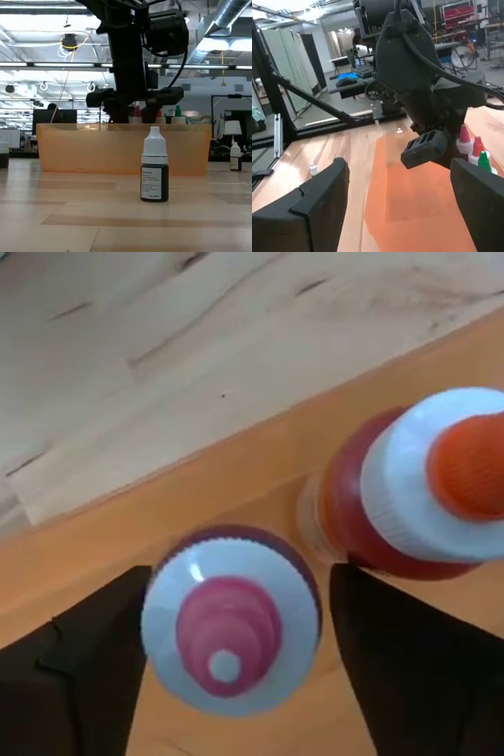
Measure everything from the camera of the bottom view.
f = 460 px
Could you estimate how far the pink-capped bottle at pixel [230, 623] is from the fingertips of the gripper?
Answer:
43 mm
